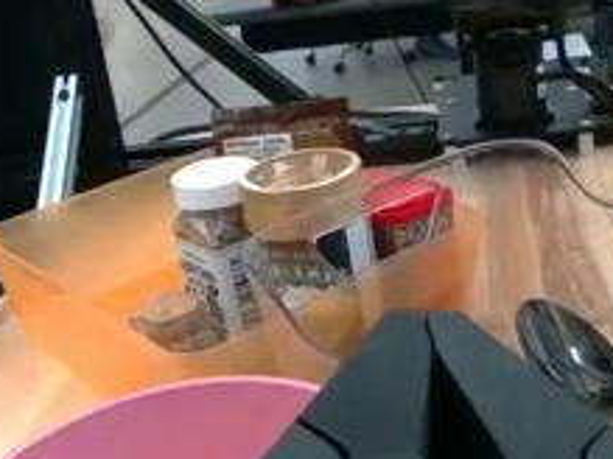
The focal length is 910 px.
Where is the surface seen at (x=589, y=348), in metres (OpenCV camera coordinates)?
(0.128, 0.053, 0.406)

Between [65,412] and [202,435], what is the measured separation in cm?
16.7

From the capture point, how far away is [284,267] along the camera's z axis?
0.410 m

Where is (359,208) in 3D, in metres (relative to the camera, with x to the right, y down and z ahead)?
(0.025, -0.010, 0.418)

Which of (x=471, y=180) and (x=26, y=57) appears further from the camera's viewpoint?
(x=26, y=57)

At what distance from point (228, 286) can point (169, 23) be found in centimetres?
37.9

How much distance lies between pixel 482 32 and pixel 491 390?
2.199 feet

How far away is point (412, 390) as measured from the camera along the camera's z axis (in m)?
0.082

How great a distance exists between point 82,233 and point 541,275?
0.965ft

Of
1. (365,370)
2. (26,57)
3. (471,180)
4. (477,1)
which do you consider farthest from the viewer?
(26,57)

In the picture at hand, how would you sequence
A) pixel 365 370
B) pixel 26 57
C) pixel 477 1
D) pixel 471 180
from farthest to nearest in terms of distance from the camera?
pixel 26 57
pixel 471 180
pixel 477 1
pixel 365 370

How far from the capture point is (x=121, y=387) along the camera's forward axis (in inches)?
18.15

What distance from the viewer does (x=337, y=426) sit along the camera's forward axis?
75mm

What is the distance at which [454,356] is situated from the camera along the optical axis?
0.295 feet

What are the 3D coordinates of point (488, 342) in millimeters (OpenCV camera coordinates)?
(19, 12, 95)

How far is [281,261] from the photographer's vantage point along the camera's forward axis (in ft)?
1.346

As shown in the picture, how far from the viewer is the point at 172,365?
0.403 metres

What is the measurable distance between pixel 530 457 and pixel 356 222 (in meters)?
0.350

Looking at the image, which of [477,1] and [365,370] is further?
[477,1]

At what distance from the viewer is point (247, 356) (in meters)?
0.402

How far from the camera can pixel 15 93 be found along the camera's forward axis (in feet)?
2.912
